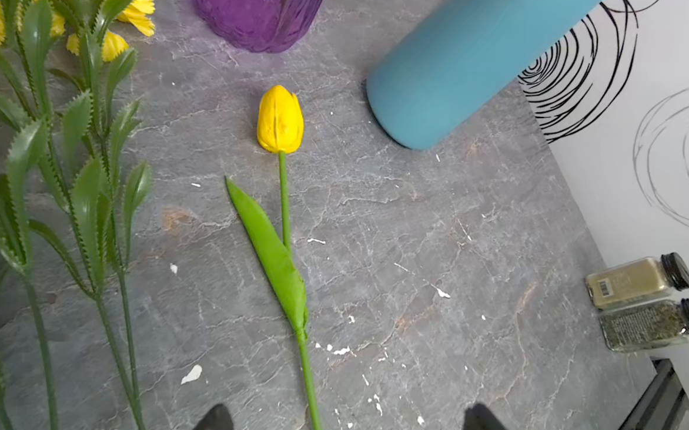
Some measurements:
The camera sees the spot at [481, 228] at a depth of 44 centimeters.
The real-world distance between the lone tulip at [280, 120] and the spot at [481, 228] is approximately 27 centimeters.
The picture puts the lone tulip at [280, 120] at a depth of 28 centimeters.
Relative to the camera, the spot at [317, 115] is deeper than the spot at [265, 179] by 6 centimeters.
From the lens, the spot at [50, 165] is about 17 centimeters away.
From where the picture was taken, the spot at [27, 326] is about 18 centimeters away.
Between the spot at [578, 157] and the spot at [261, 183], the greater distance from the camera belongs to the spot at [578, 157].
